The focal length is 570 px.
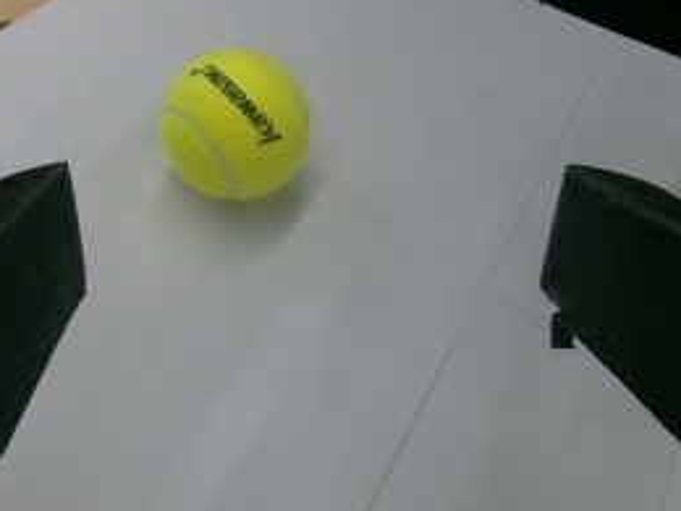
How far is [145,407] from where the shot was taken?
0.21 meters

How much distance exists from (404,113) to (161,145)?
13.8cm

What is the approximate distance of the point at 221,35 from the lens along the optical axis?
337 mm

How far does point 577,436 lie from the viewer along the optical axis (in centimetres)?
23.7

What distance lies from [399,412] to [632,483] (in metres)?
0.09

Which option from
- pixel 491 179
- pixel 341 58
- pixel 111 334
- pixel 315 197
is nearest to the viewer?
pixel 111 334

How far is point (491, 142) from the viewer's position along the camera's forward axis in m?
0.33

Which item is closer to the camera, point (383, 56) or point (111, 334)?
point (111, 334)

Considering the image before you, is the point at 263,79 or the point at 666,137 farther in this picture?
the point at 666,137

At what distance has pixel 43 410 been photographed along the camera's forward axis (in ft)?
0.65

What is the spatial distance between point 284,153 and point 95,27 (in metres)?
0.18

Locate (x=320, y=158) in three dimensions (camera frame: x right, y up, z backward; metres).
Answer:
(-0.011, 0.050, -0.295)

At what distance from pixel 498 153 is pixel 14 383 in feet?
0.95

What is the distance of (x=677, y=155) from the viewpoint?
346mm

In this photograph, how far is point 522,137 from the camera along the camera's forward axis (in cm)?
33.3

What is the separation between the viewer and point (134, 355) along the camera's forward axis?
0.713ft

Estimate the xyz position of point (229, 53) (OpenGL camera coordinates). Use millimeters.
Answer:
(-47, 84, -231)

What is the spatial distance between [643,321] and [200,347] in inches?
6.85

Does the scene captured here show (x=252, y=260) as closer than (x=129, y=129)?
Yes

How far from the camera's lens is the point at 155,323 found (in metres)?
0.23

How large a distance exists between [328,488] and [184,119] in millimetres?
152

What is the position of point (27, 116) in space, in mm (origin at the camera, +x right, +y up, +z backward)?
(-161, 71, -273)

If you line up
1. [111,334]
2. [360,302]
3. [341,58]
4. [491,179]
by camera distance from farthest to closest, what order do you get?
[341,58] → [491,179] → [360,302] → [111,334]
